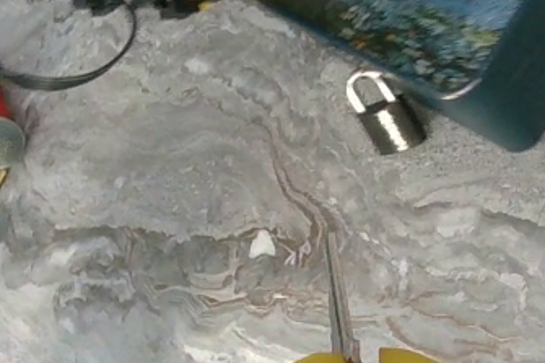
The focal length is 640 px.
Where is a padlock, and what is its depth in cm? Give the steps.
Position in the image: (389, 119)
Endpoints: (360, 72), (406, 148)
Size in the image = sqrt((406 - 360)^2 + (148 - 72)^2) = 89 px
True size: about 4.9 cm
Distance = focal length * true size / size in the image = 640 * 4.9 / 89 = 35.2 cm
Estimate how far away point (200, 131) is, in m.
0.475
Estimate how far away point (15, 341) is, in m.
0.524
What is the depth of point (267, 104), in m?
0.440
